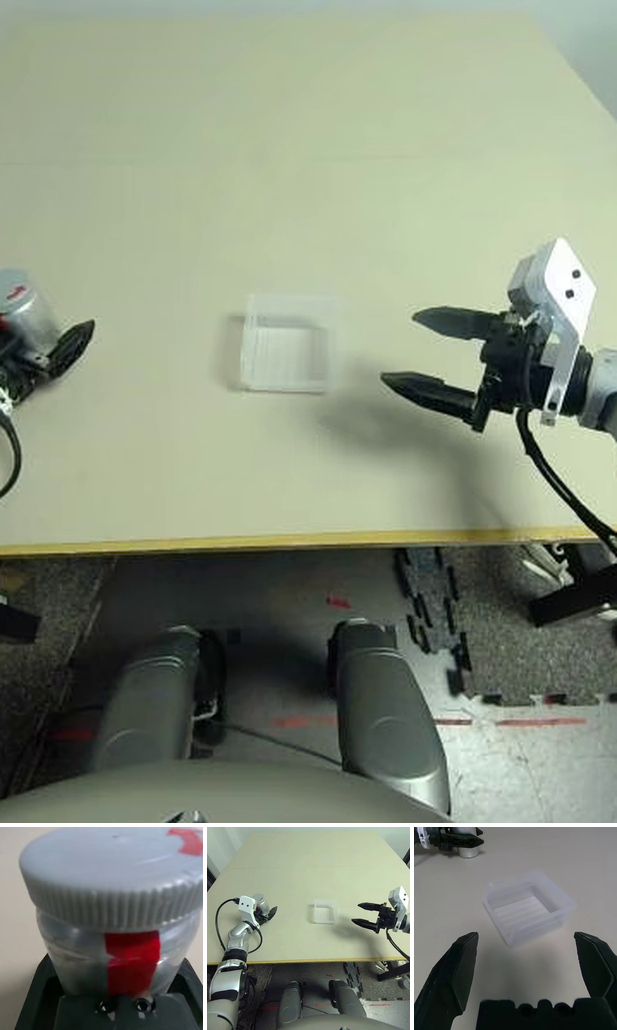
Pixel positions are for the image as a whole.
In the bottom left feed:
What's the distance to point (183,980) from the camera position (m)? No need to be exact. around 0.08 m
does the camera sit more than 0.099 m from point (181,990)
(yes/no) no
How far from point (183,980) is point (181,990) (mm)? around 5 mm
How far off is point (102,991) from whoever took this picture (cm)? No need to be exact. around 7 cm
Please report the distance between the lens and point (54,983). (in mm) around 82 mm
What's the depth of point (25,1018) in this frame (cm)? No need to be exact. around 7 cm
